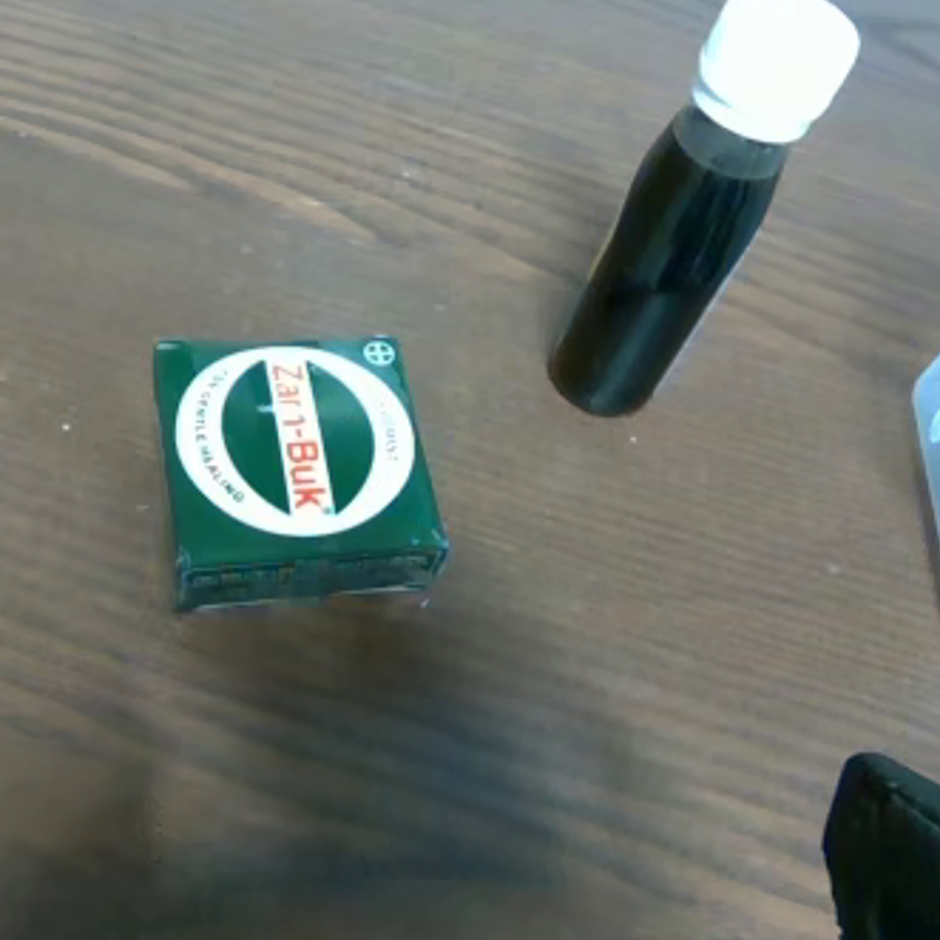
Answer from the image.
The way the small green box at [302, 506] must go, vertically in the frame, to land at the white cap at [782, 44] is up.
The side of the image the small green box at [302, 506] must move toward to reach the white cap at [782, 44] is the right.
